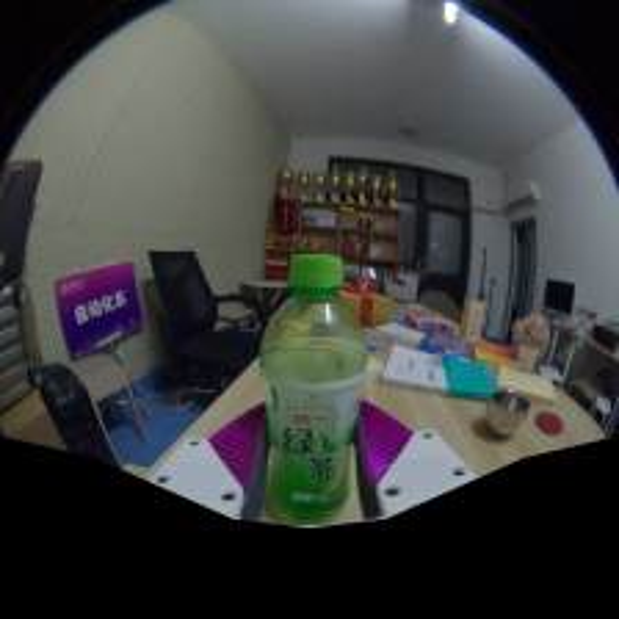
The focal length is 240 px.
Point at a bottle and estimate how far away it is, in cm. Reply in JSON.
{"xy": [313, 349], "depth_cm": 9.7}
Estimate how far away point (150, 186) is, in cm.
110.4
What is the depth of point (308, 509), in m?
0.109
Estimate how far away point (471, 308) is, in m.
0.722
